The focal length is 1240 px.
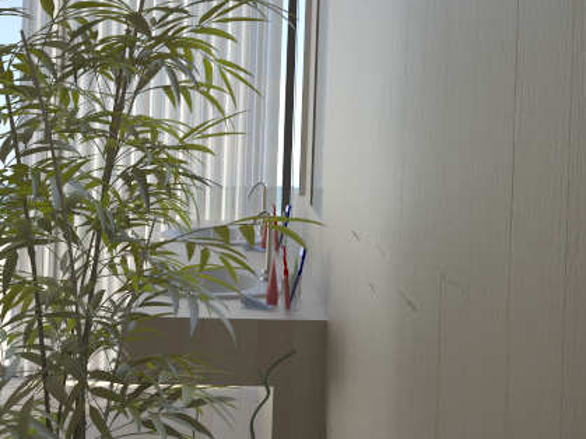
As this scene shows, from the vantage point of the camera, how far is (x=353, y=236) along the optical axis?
2583mm

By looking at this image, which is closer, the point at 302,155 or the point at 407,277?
the point at 407,277

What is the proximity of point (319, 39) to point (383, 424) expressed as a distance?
2284mm

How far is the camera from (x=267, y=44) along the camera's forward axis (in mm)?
5714

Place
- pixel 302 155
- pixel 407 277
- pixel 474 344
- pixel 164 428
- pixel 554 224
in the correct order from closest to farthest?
pixel 554 224 → pixel 474 344 → pixel 407 277 → pixel 164 428 → pixel 302 155

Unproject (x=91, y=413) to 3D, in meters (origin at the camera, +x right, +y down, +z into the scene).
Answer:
(-0.32, 0.30, 2.02)

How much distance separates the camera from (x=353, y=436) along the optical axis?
8.12 feet

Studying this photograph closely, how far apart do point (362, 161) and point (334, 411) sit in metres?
0.77

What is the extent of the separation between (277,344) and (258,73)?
2.63 metres

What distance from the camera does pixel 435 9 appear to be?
4.96 feet

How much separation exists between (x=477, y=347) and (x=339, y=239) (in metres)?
1.75

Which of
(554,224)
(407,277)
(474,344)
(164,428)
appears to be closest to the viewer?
(554,224)

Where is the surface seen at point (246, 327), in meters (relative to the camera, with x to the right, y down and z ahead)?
(-0.12, 0.28, 3.29)

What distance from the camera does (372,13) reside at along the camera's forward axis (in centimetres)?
229

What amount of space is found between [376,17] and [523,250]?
1259 millimetres

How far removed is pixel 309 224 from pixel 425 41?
268 centimetres

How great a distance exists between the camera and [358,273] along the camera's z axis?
2.44m

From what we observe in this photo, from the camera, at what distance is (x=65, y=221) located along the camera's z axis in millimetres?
1976

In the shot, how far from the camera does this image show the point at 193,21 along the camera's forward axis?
5.64 m

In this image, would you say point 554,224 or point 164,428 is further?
point 164,428

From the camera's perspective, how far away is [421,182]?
160cm

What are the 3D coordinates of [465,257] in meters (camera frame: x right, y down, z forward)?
(0.18, 0.04, 1.28)
